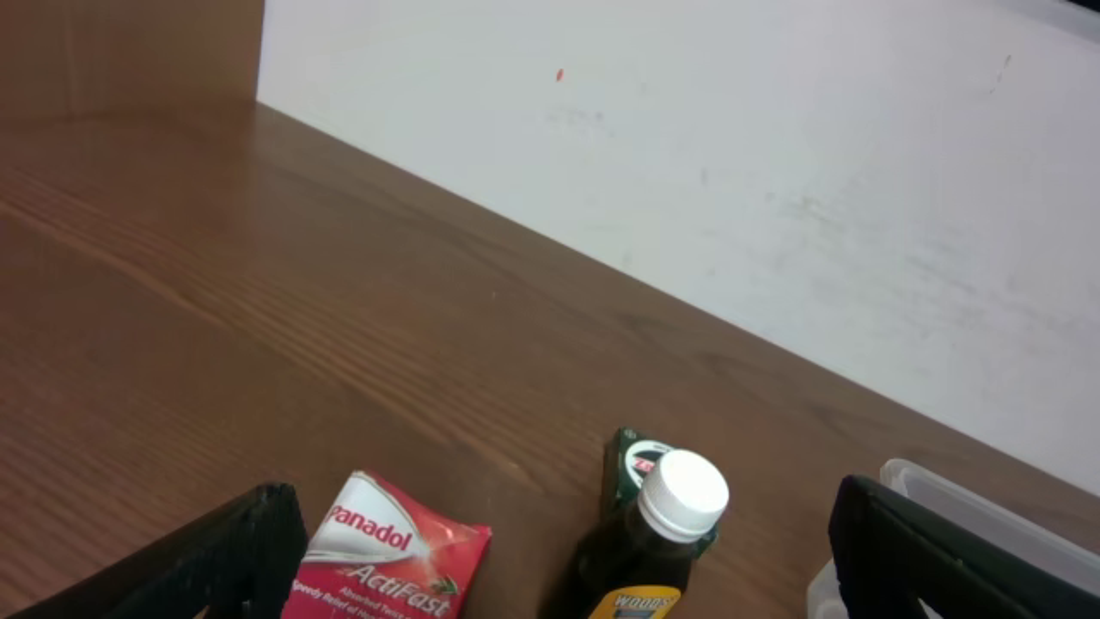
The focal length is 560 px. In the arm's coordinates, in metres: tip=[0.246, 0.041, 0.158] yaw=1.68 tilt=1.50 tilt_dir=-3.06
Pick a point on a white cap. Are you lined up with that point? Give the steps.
White cap: pixel (684, 492)
Going straight down, the gripper lands: below the picture
Error right in the picture ≈ 0.076 m
Error up in the picture ≈ 0.077 m
Picture right, in the arm's axes = (cos(yaw), sin(yaw)) = (cos(1.68), sin(1.68)) = (-0.109, 0.994)
Picture up, in the arm's axes = (-sin(yaw), cos(yaw)) = (-0.994, -0.109)
Move = error right × picture right + error up × picture up = 0.076 × (-0.109, 0.994) + 0.077 × (-0.994, -0.109) = (-0.085, 0.067) m
Target = tip + move = (0.246, 0.041) + (-0.085, 0.067) = (0.161, 0.108) m
Distance to move = √((-0.085)² + 0.067²) = 0.108 m
Lined up (within 0.02 m)? 0.108 ≥ 0.02, so no
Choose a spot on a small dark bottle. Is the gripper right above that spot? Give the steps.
Small dark bottle: pixel (624, 578)
Going straight down, the gripper lands: below the picture
Error right in the picture ≈ 0.071 m
Error up in the picture ≈ 0.070 m
Picture right, in the arm's axes = (cos(yaw), sin(yaw)) = (cos(1.68), sin(1.68)) = (-0.109, 0.994)
Picture up, in the arm's axes = (-sin(yaw), cos(yaw)) = (-0.994, -0.109)
Move = error right × picture right + error up × picture up = 0.071 × (-0.109, 0.994) + 0.070 × (-0.994, -0.109) = (-0.077, 0.063) m
Target = tip + move = (0.246, 0.041) + (-0.077, 0.063) = (0.169, 0.104) m
Distance to move = √((-0.077)² + 0.063²) = 0.099 m
Lined up (within 0.02 m)? 0.099 ≥ 0.02, so no
